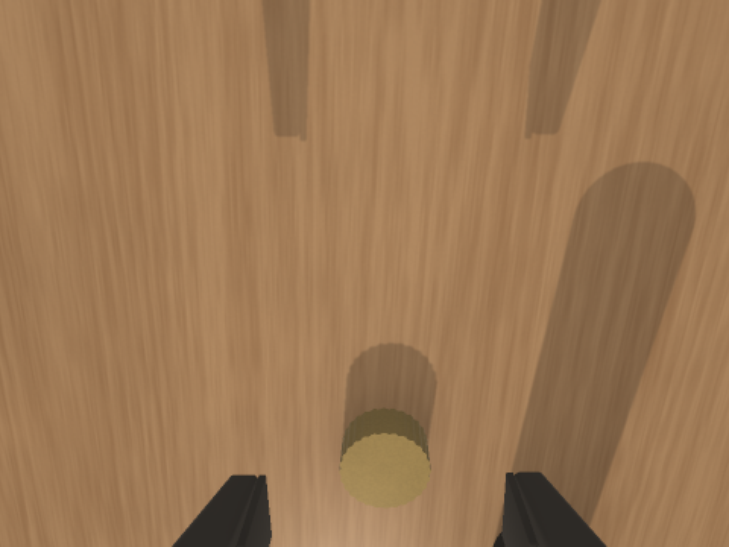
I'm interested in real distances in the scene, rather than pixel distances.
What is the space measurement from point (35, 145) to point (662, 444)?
0.593 feet

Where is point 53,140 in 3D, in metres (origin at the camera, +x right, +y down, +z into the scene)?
(-0.073, -0.031, 0.128)

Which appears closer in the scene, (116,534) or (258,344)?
(258,344)

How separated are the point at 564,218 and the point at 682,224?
2.9 centimetres

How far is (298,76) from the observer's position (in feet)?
0.399

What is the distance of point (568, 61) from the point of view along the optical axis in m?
0.119

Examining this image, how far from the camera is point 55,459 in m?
0.159

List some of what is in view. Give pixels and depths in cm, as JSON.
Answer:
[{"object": "cap", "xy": [385, 458], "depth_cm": 14.1}]

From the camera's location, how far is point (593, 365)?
0.143m

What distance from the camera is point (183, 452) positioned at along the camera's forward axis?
6.16 inches

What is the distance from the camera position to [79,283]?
5.51 inches

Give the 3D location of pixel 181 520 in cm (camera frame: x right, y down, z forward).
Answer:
(-5.5, 7.5, 16.5)

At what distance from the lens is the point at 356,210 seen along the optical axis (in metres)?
0.131

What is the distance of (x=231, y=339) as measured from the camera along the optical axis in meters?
0.144

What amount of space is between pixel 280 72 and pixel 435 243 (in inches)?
2.12

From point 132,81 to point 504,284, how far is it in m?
0.100
